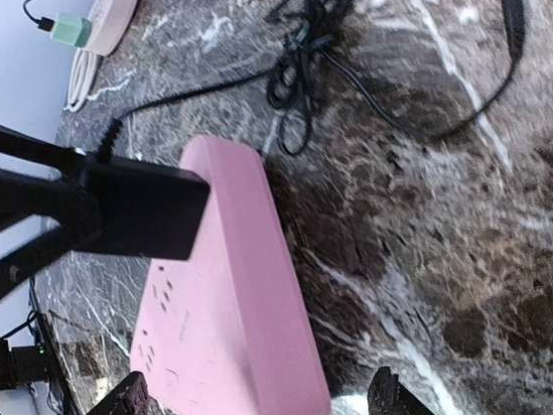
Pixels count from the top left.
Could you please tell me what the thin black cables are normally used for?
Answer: Carrying power or data
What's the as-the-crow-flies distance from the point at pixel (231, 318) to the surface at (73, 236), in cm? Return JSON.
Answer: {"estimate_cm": 6.0}
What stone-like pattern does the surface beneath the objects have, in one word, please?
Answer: Marbled
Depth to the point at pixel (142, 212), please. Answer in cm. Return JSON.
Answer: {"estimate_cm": 12.1}
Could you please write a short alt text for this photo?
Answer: A pale pink object with small holes lies near black cables on a stone-patterned surface, with a dark block beside it.
